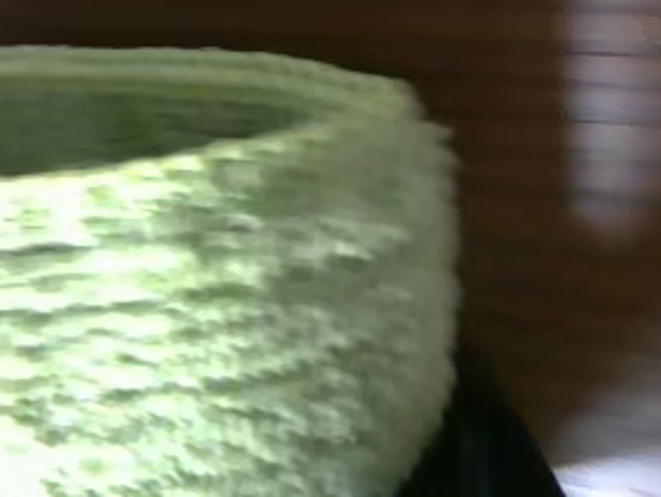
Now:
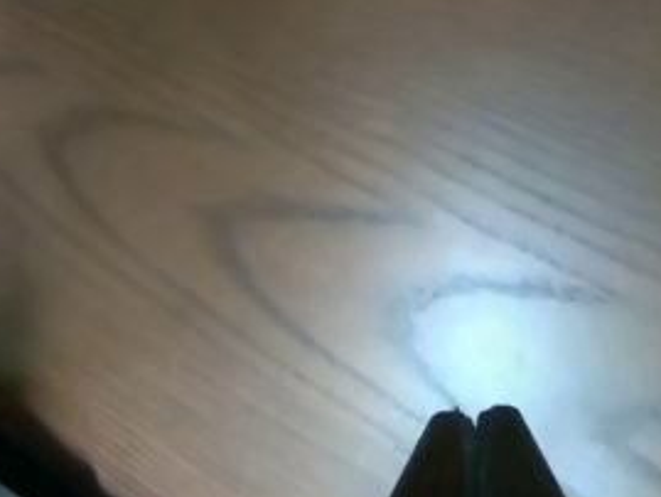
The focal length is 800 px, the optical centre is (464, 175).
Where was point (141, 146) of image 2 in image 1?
out of view
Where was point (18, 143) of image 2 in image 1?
out of view
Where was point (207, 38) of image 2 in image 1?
out of view
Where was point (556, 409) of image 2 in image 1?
out of view
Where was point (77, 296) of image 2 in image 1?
out of view
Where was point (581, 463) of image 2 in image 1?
out of view
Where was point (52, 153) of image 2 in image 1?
out of view
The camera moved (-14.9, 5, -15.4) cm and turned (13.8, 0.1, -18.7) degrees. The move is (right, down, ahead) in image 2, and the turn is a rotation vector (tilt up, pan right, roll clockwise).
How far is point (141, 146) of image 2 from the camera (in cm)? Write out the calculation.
Match in image 1: out of view, so can't triangulate
Depth by eye: about 37.8 cm
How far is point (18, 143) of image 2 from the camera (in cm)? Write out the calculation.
Match in image 1: out of view, so can't triangulate
Depth by eye: about 41.6 cm
